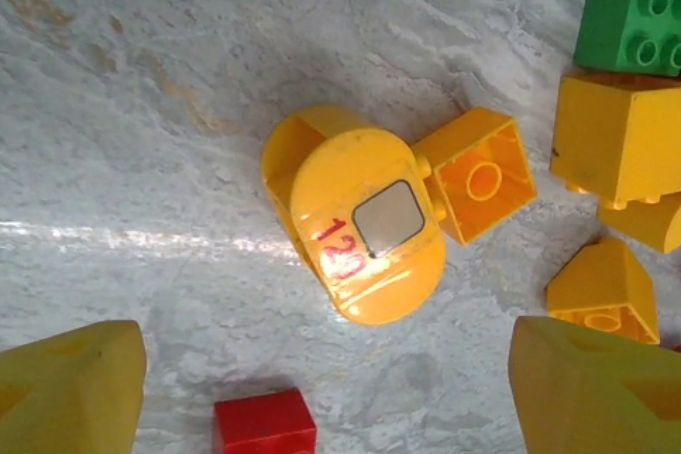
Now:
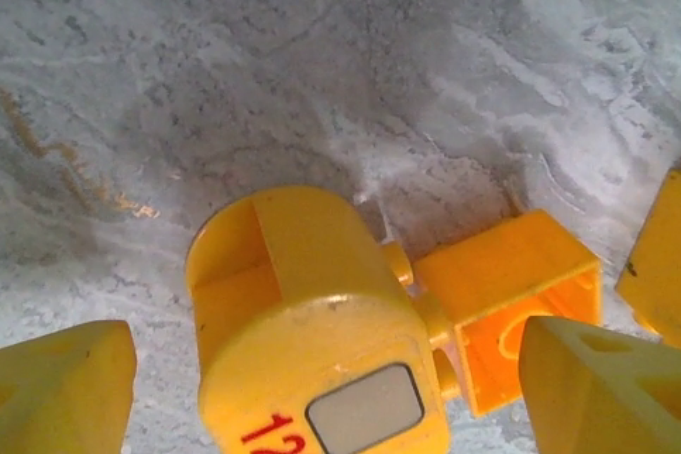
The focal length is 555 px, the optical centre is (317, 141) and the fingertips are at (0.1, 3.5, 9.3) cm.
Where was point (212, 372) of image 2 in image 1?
[293, 191]
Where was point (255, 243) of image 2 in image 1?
[305, 134]
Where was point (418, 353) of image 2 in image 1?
[413, 173]
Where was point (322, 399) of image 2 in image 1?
[360, 207]
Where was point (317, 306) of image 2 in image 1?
[349, 137]
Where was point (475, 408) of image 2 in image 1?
[461, 237]
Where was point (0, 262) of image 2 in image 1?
[150, 171]
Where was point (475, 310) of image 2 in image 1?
[446, 158]
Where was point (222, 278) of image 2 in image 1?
[285, 165]
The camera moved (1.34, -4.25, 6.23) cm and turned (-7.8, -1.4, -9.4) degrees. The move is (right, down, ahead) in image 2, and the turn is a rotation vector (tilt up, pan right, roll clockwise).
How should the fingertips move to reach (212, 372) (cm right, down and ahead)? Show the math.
In image 1: (293, 191)
Lens distortion: small
With the camera's turn undone = (293, 191) rotated by (7.8, 1.4, 9.4) degrees = (305, 112)
Parallax in y = 112 - 372 = -260 px
Pixels from centre = 112 - 141 = -29 px
Depth = (focal length × move down - pixels from centre × move ahead) / parallax = (555 × (-4.25) - (-29) × 6.23) / (-260) = (-2358.75 - (-180.67)) / (-260) = -2178.08 / (-260) = 8.4 cm
Right of the camera = (x - centre x) × depth / focal length = (212 - 317) × 8.4 / 555 = -1.6 cm
Down from the camera = (y - centre y) × depth / focal length = (372 - 141) × 8.4 / 555 = 3.5 cm
Offset = (right, down, depth) - fingertips = (-1.6, 3.5, 8.4) - (0.1, 3.5, 9.3) = (-1.7, 0.0, -0.9) cm
Would closing now pinch that exact spot? yes
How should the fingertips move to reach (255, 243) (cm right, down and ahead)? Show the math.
In image 1: (305, 134)
Lens distortion: small
With the camera's turn undone = (305, 134) rotated by (7.8, 1.4, 9.4) degrees = (326, 57)
Parallax in y = 57 - 243 = -186 px
Pixels from centre = 57 - 141 = -84 px
Depth = (focal length × move down - pixels from centre × move ahead) / parallax = (555 × (-4.25) - (-84) × 6.23) / (-186) = (-2358.75 - (-523.32)) / (-186) = -1835.43 / (-186) = 9.9 cm
Right of the camera = (x - centre x) × depth / focal length = (255 - 317) × 9.9 / 555 = -1.1 cm
Down from the camera = (y - centre y) × depth / focal length = (243 - 141) × 9.9 / 555 = 1.8 cm
Offset = (right, down, depth) - fingertips = (-1.1, 1.8, 9.9) - (0.1, 3.5, 9.3) = (-1.2, -1.7, 0.6) cm
Would closing now pinch that exact spot? maybe
